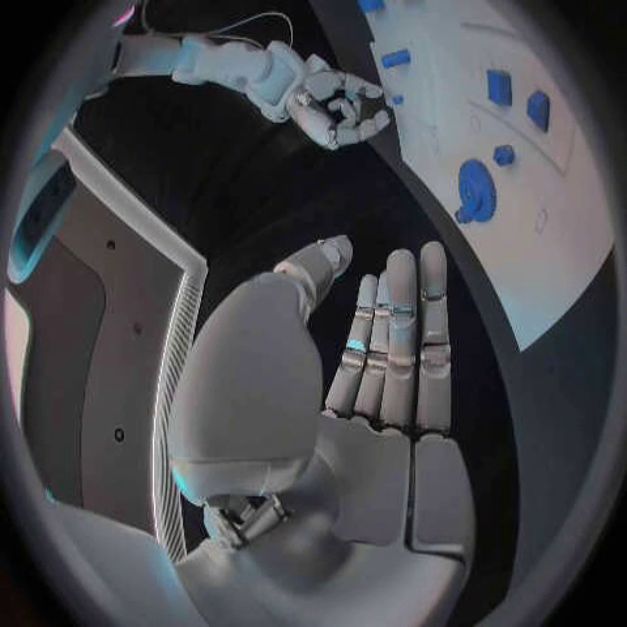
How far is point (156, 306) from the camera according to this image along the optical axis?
3.701 ft

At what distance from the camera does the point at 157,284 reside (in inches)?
45.70

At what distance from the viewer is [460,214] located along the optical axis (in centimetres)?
17.2

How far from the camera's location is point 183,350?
1.253 metres

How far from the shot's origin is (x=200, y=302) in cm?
147.5

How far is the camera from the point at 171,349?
117.6cm

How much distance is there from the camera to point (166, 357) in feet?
3.704

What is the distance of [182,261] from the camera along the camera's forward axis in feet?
4.574
